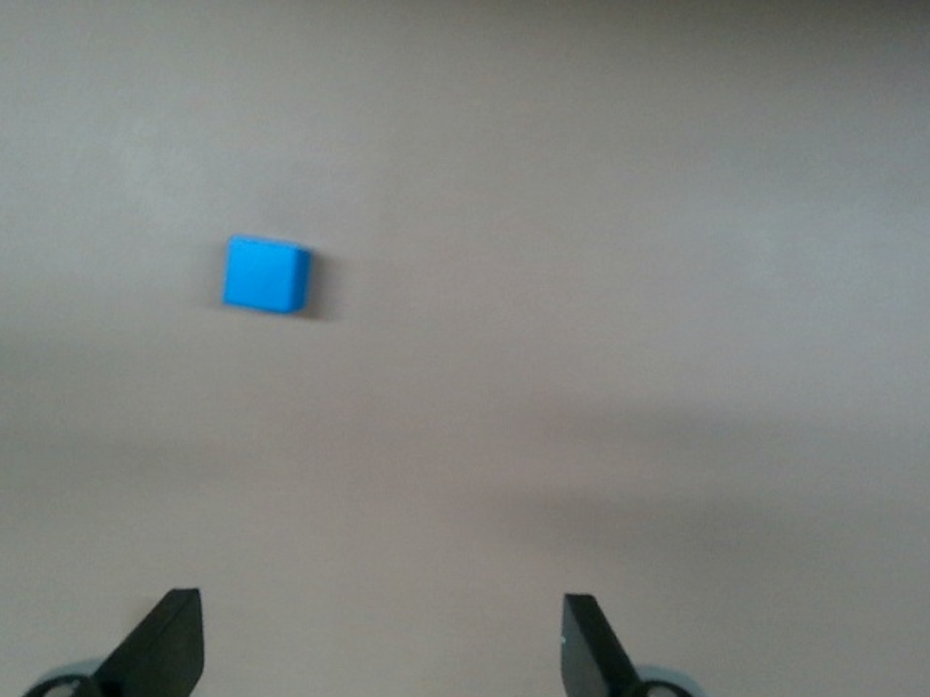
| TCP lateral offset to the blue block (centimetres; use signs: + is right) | -9.9 |
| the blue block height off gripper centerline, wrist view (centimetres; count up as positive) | +10.7 |
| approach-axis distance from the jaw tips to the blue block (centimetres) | 28.0 |
